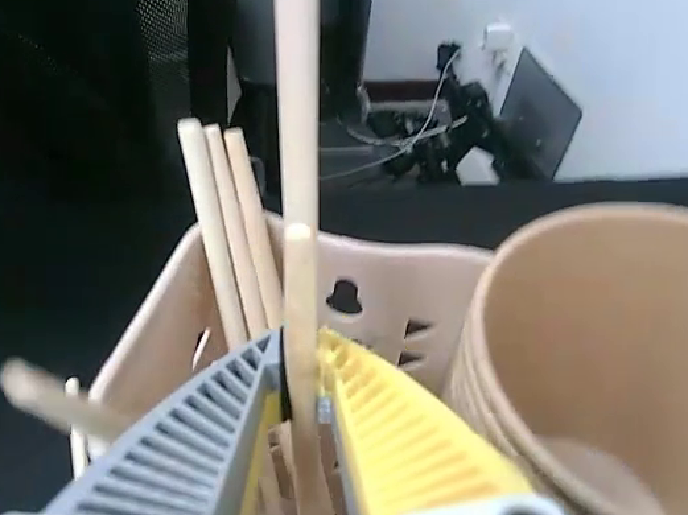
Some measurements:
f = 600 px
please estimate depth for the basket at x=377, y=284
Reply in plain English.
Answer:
The basket at x=377, y=284 lies at roughly 185 mm from the camera.
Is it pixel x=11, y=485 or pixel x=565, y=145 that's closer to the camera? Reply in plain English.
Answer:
Of pixel x=11, y=485 and pixel x=565, y=145, nearest the camera position is pixel x=11, y=485.
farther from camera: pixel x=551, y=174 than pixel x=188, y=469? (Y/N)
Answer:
Y
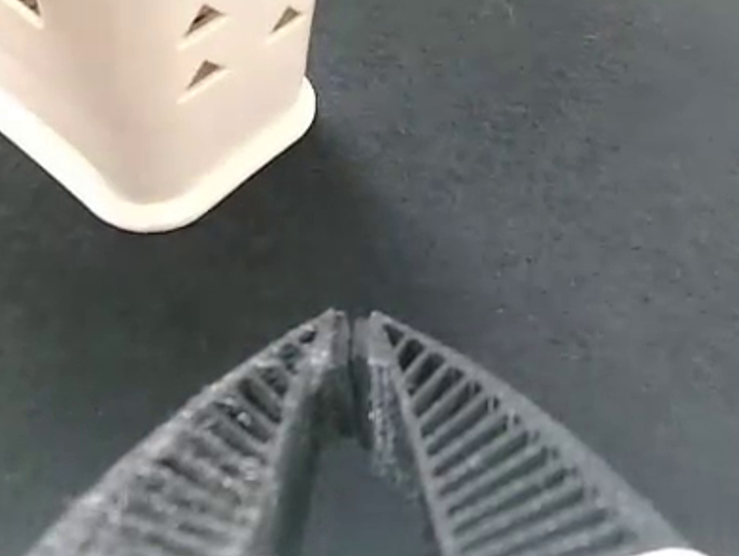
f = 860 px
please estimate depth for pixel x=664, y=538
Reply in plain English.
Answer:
Pixel x=664, y=538 lies at roughly 93 mm from the camera.
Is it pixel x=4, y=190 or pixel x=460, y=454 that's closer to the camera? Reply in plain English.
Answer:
Of pixel x=4, y=190 and pixel x=460, y=454, nearest the camera position is pixel x=460, y=454.
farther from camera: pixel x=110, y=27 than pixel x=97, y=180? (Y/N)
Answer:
N
